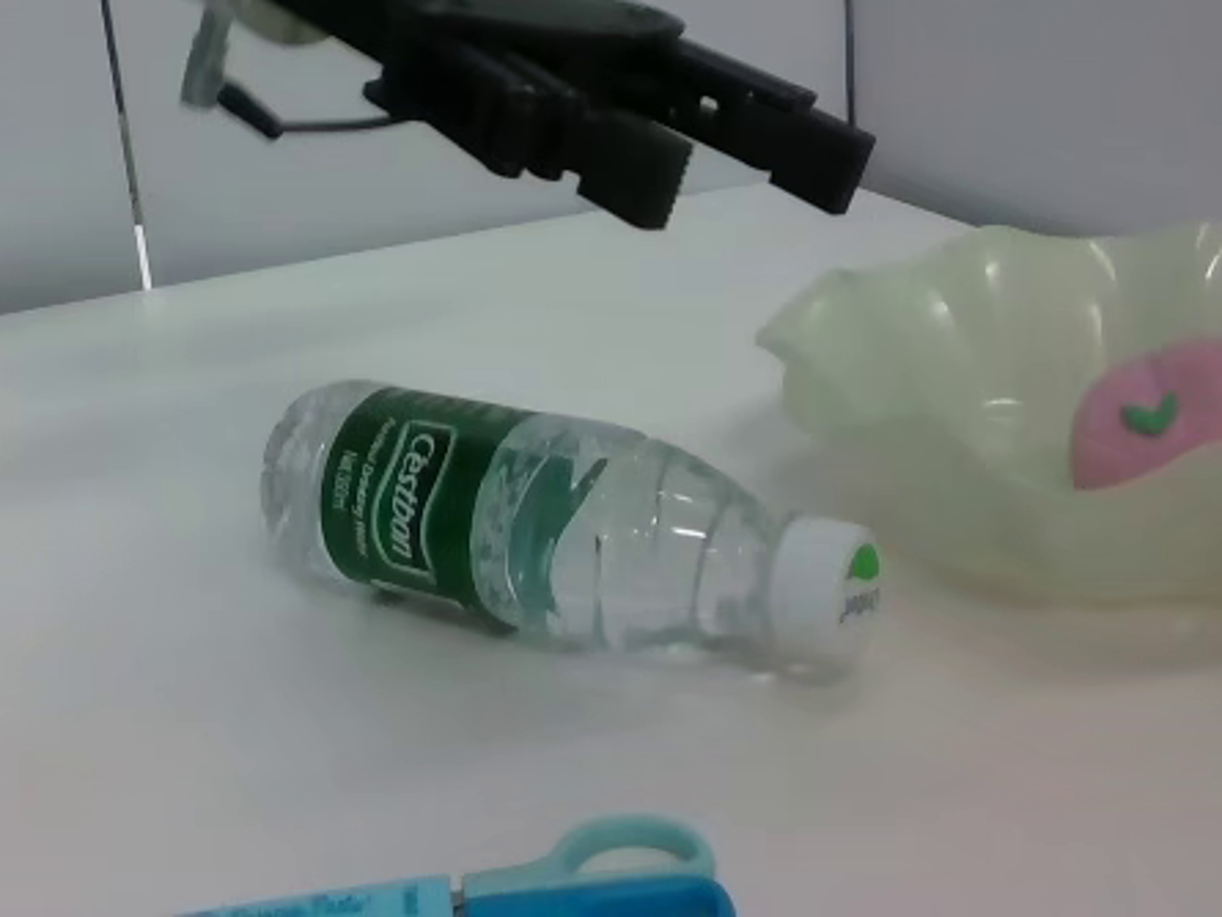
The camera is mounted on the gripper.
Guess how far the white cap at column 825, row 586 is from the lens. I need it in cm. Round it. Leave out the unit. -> 40
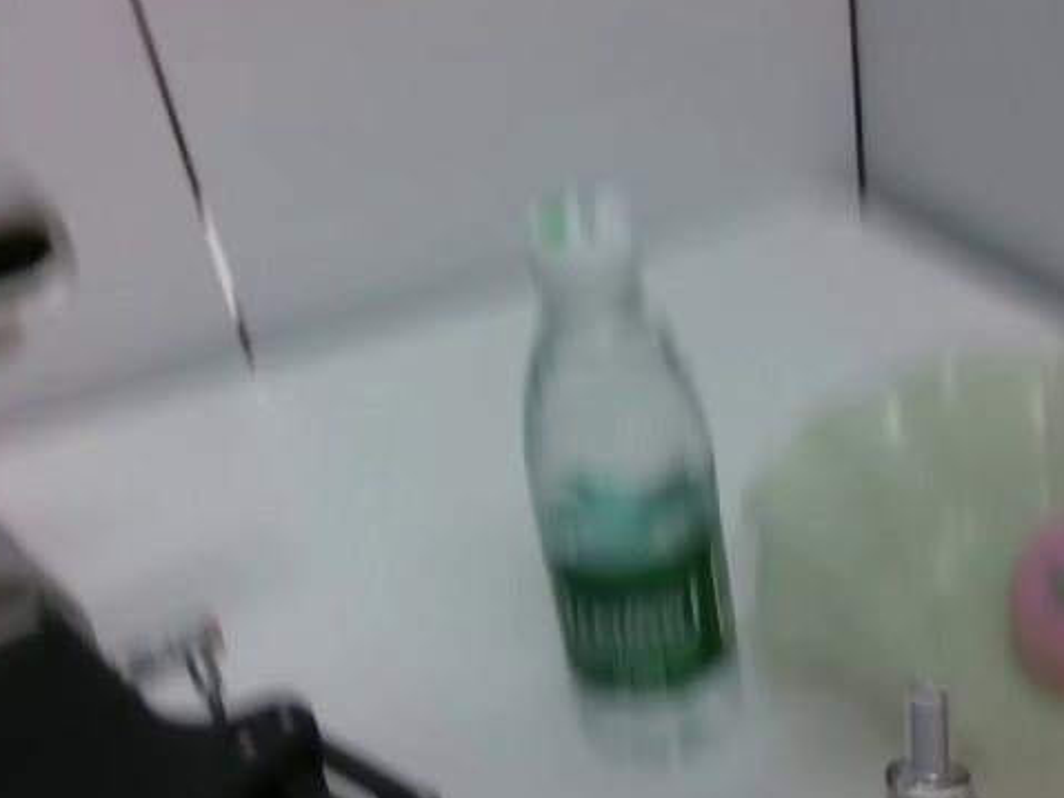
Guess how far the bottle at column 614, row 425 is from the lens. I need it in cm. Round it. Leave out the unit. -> 40
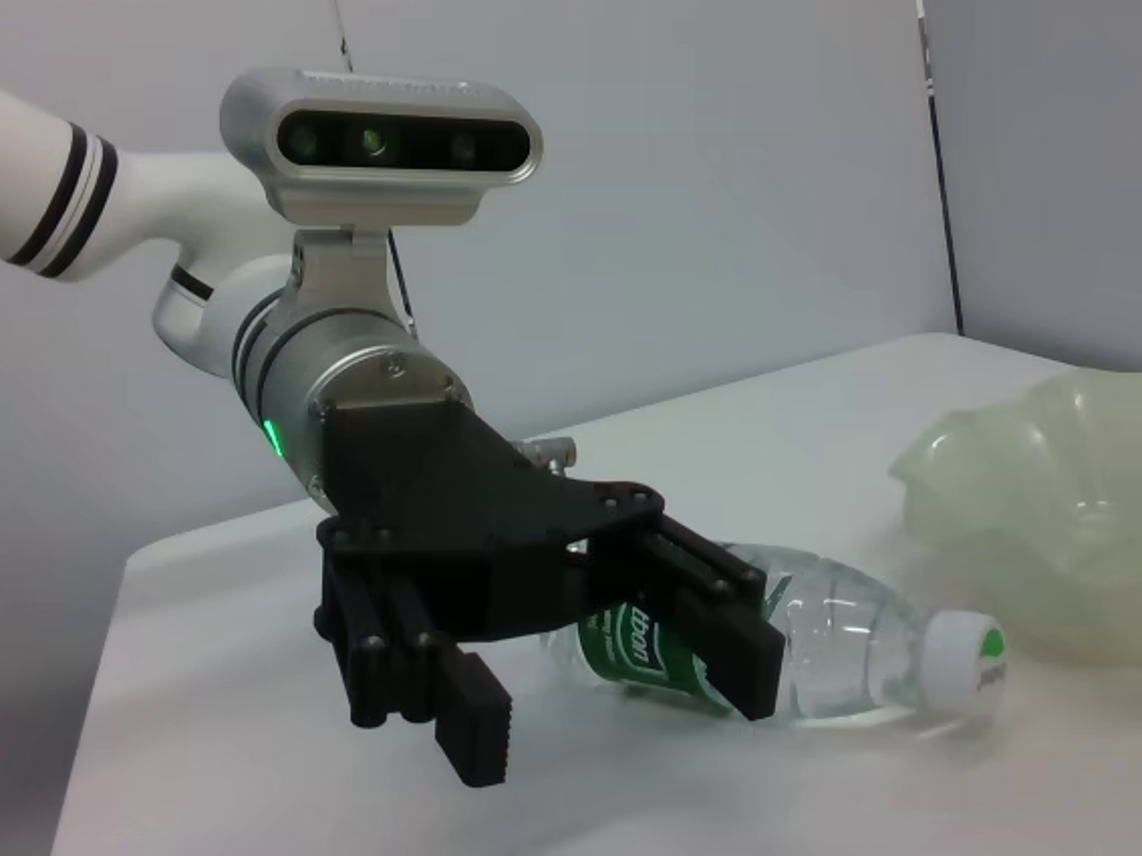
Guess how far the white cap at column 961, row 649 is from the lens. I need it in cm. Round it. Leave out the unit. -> 39
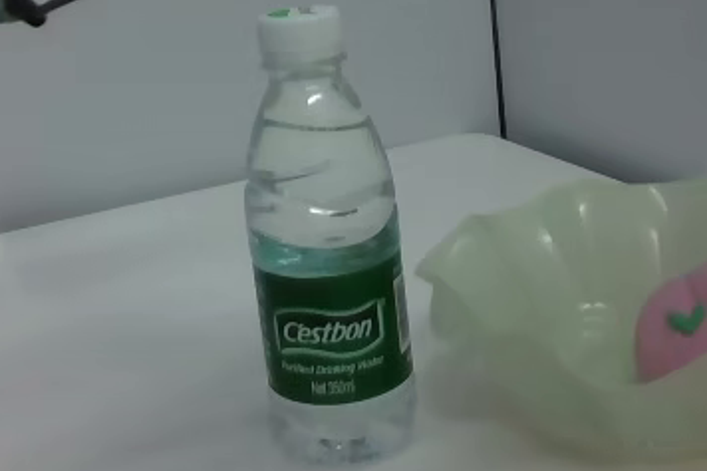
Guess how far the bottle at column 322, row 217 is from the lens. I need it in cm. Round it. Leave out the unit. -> 45
